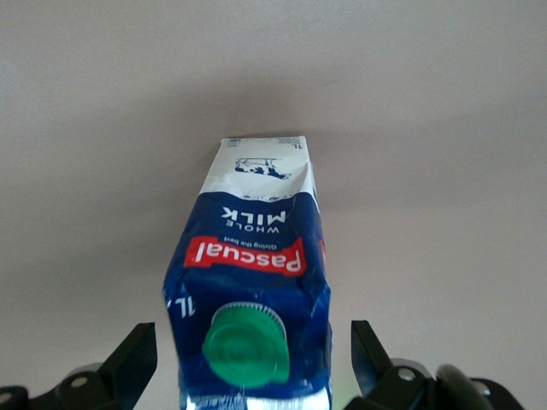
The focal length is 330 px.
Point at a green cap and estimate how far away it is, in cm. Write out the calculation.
Position in the image: (245, 350)
Opposite edges: (246, 302), (246, 387)
Size in the image = 387 − 302 = 85 px
Physical size ≈ 3.3 cm
Depth = focal length × physical size / size in the image = 330 × 3.3 / 85 = 12.8 cm
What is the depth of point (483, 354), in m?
0.432
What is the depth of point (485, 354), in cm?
43.2
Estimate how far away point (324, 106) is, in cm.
28.8
